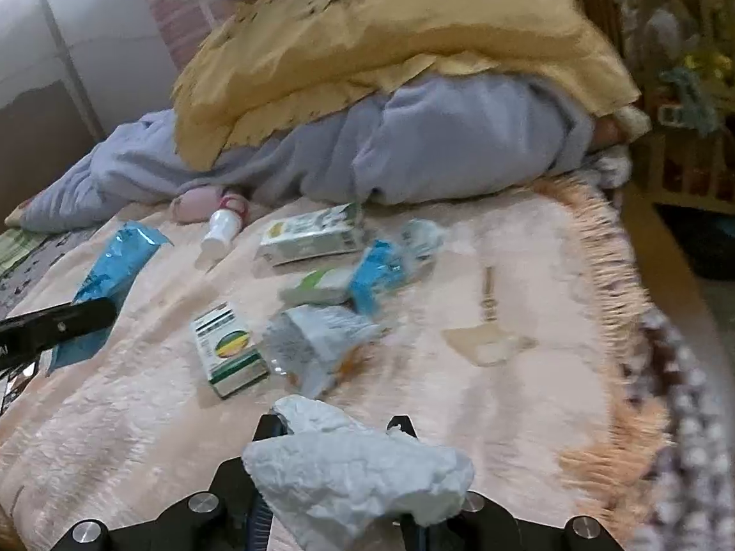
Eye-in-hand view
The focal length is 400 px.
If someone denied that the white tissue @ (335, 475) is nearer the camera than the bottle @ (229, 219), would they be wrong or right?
wrong

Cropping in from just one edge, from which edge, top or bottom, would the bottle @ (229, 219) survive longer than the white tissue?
bottom

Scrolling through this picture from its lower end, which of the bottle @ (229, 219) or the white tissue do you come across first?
the white tissue

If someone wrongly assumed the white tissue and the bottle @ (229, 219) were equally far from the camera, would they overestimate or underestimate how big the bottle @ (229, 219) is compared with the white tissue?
underestimate

